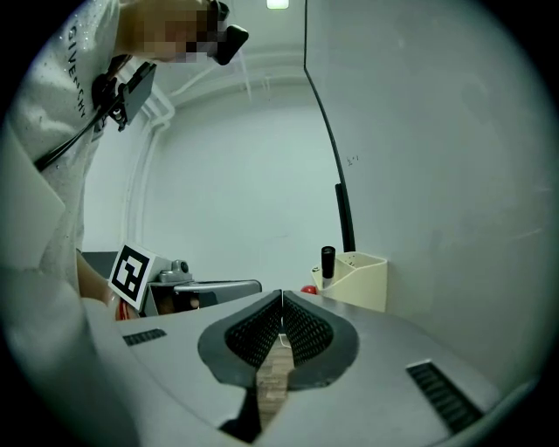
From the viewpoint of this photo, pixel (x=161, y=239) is 61.2 in away.
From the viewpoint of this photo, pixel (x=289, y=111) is 68.8 in away.
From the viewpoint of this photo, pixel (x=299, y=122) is 67.2 in away.
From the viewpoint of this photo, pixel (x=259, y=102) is 70.7 in away.
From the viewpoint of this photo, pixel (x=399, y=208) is 5.7 in away.
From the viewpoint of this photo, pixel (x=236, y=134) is 67.1 in away.
